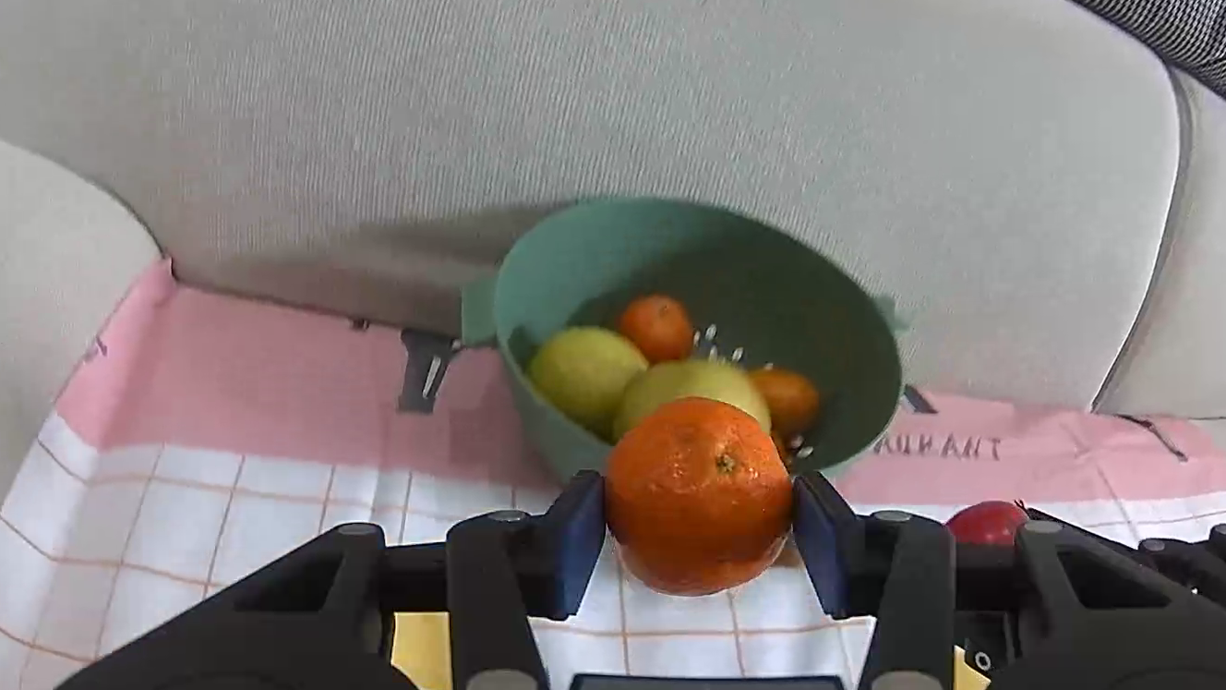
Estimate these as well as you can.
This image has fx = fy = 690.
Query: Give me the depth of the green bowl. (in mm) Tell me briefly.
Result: Roughly 402 mm.
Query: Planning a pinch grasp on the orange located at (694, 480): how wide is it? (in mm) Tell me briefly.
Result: About 38 mm across.
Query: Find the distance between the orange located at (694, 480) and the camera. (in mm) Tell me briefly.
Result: 134 mm.
